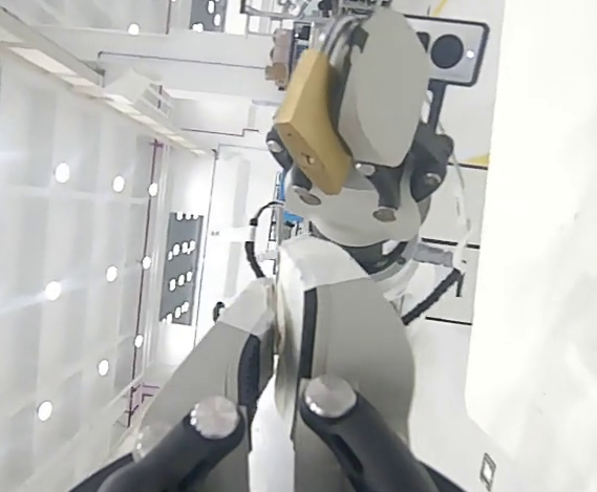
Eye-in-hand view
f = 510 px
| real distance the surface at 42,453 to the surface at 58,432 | 0.3 m |
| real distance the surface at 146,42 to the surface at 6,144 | 1.6 m |
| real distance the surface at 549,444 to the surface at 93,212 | 5.5 m |
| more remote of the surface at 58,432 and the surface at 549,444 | The surface at 58,432 |
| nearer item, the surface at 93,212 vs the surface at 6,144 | The surface at 6,144 |
